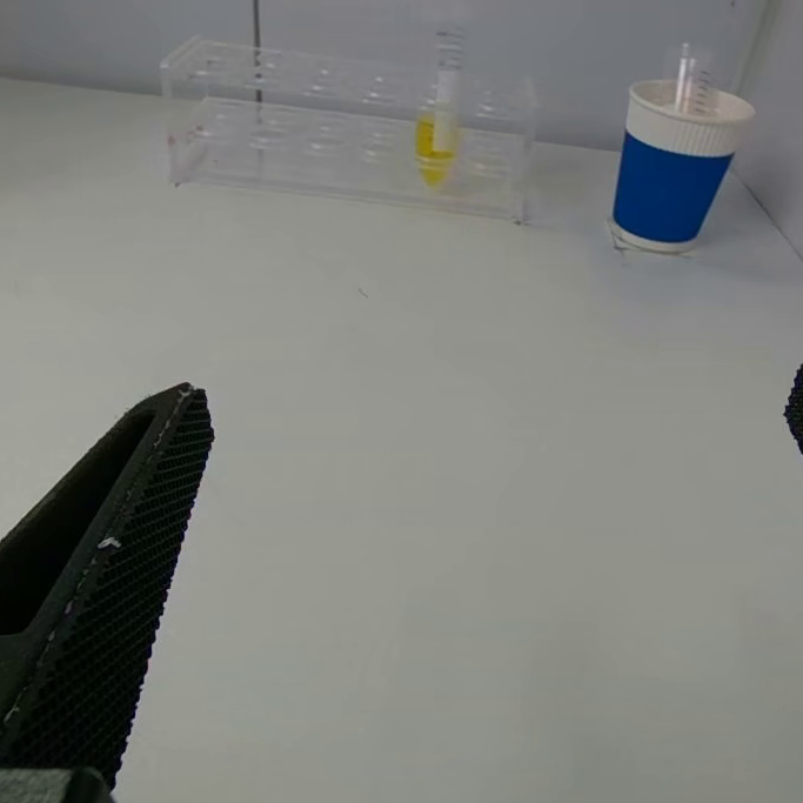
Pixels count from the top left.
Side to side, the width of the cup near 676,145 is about 2.5 inches.
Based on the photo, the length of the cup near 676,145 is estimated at 3.5 inches.
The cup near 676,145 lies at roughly 18.0 inches from the camera.
